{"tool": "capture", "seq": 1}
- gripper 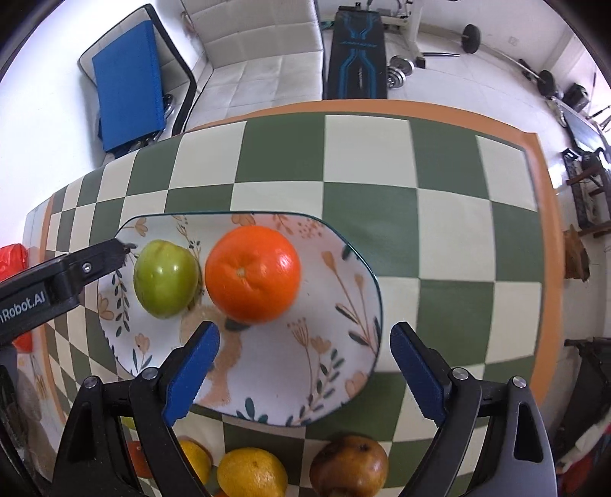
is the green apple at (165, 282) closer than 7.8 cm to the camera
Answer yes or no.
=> no
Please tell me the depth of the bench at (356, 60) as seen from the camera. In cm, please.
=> 83 cm
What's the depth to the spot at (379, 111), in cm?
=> 19 cm
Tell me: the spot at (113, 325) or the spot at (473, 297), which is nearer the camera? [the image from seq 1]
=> the spot at (473, 297)
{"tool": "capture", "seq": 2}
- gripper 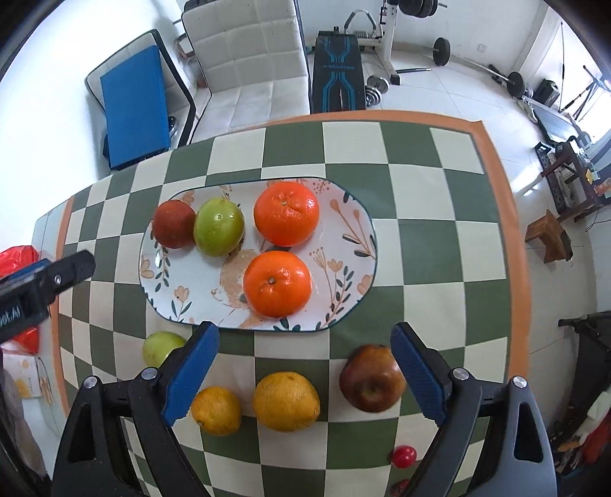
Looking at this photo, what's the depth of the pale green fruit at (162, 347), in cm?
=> 20 cm
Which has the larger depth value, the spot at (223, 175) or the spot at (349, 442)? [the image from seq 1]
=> the spot at (223, 175)
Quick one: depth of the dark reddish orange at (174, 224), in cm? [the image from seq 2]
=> 22 cm
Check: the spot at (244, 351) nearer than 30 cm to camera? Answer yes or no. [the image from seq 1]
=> yes
